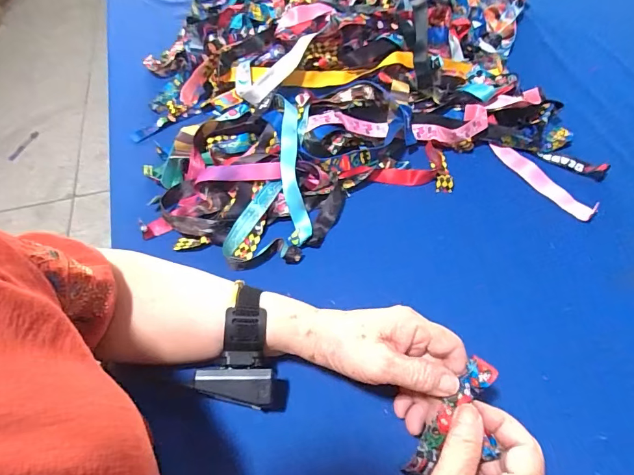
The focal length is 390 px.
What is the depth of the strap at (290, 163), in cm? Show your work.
Edges: (286, 98), (300, 246)
True size ≈ 17.8 cm
Size in pixels = sqrt((300 - 286)^2 + (246 - 98)^2) = 149 px
Depth = focal length * true size / size in pixels = 390 * 17.8 / 149 = 46.6 cm
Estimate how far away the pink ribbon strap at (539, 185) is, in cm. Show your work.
Edges: (489, 146), (596, 213)
True size ≈ 15.7 cm
Size in pixels = sqrt((596 - 489)^2 + (213 - 146)^2) = 126 px
Depth = focal length * true size / size in pixels = 390 * 15.7 / 126 = 48.6 cm
